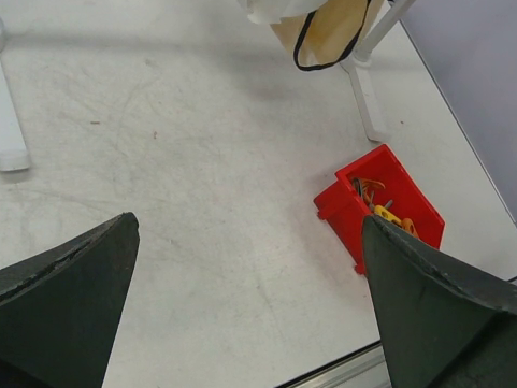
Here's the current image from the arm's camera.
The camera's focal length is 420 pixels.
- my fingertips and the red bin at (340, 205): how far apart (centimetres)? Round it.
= 42
